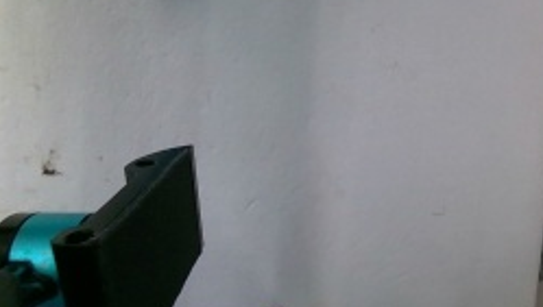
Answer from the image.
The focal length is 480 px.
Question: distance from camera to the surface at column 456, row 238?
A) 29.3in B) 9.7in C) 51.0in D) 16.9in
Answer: B

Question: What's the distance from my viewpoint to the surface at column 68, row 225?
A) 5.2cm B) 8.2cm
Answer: B

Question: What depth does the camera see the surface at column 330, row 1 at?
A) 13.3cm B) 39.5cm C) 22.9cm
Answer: C

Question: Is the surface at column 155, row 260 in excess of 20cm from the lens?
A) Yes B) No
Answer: B

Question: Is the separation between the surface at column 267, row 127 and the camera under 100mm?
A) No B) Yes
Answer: A

